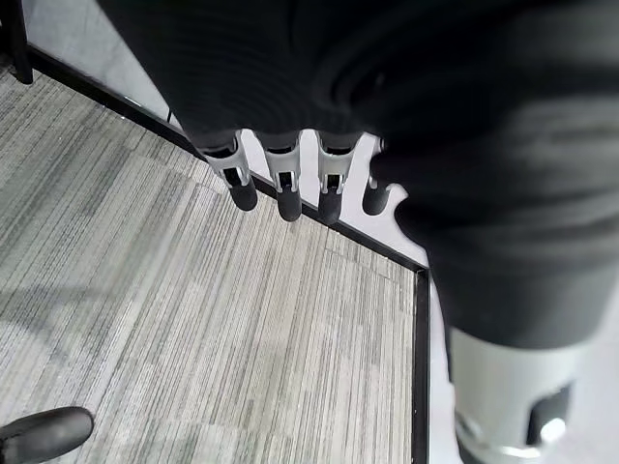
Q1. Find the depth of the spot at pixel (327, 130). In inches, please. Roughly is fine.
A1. about 4 in

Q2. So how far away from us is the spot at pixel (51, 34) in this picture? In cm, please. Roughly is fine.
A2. about 51 cm

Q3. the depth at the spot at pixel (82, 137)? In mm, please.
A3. about 524 mm

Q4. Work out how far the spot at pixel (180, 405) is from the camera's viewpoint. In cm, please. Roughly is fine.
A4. about 54 cm

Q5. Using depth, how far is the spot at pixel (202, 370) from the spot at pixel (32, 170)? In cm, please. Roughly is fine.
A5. about 43 cm

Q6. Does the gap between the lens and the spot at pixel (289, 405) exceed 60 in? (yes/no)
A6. no

